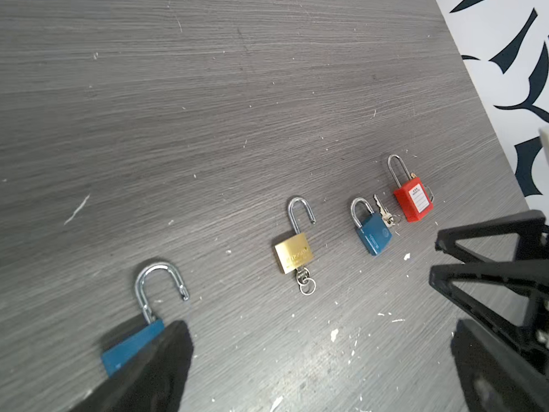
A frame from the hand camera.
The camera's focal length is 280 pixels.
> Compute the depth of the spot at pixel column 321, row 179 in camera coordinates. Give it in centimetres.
31.9 centimetres.
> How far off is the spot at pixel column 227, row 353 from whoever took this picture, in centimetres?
Approximately 25.0 centimetres.
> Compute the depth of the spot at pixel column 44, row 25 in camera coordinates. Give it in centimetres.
The spot at pixel column 44, row 25 sits about 24.9 centimetres away.
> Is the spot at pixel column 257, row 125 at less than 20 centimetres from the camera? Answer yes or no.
no
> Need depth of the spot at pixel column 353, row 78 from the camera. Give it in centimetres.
I'd say 37.7 centimetres.
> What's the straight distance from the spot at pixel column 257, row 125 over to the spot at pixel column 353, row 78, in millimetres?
177 millimetres
